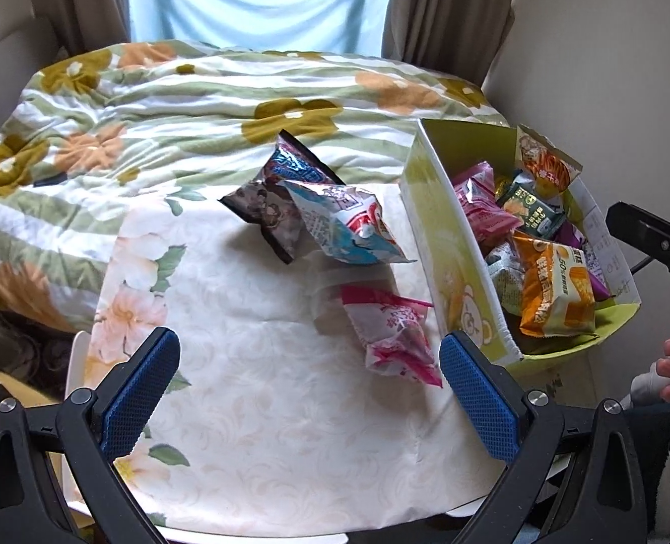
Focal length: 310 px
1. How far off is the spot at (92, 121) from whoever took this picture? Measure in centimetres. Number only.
70.3
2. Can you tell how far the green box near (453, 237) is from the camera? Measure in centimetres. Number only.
29.0
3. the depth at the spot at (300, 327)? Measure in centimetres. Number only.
32.4
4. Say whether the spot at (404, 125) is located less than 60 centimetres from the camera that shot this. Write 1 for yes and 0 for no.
0
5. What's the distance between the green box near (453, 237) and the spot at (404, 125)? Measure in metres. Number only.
0.699
